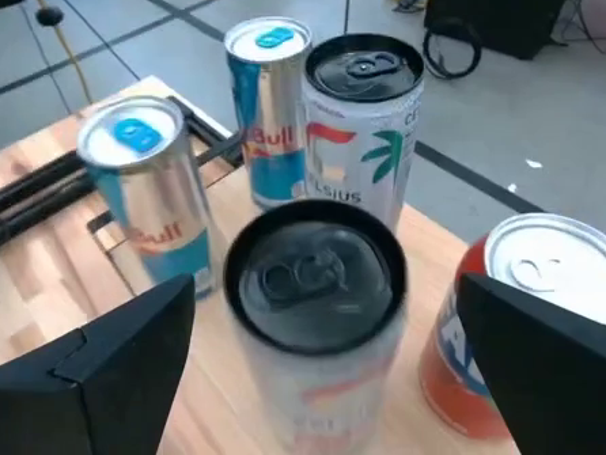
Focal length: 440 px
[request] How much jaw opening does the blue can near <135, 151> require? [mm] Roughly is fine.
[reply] 47 mm wide.
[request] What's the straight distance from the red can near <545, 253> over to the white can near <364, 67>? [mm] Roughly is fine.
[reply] Just about 108 mm.
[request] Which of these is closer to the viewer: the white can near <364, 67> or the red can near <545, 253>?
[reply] The red can is nearer the lens.
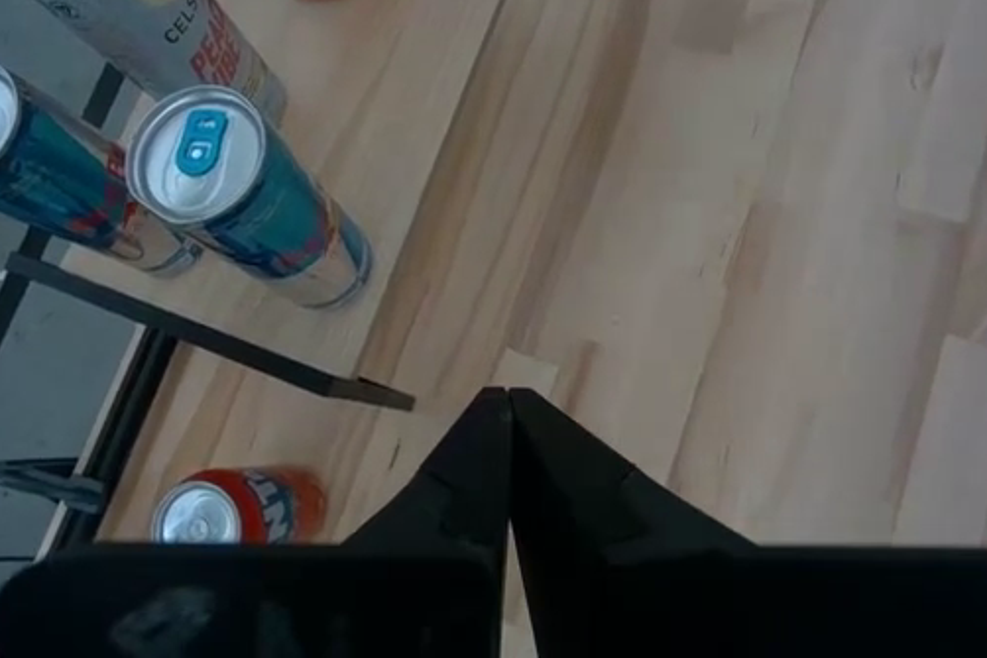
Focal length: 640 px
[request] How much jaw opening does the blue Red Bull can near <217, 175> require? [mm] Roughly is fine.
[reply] 43 mm wide.
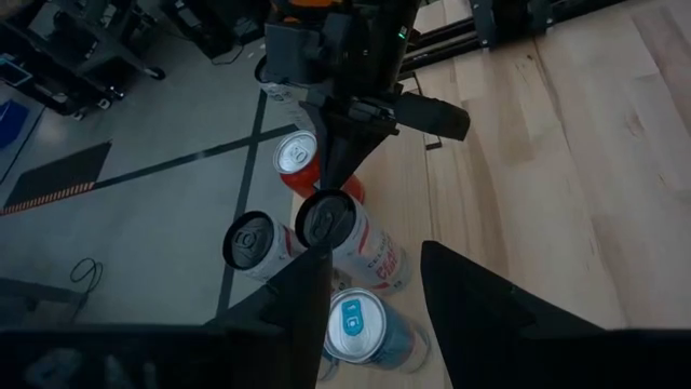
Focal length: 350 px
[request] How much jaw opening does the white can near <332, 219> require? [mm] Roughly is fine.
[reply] 47 mm wide.
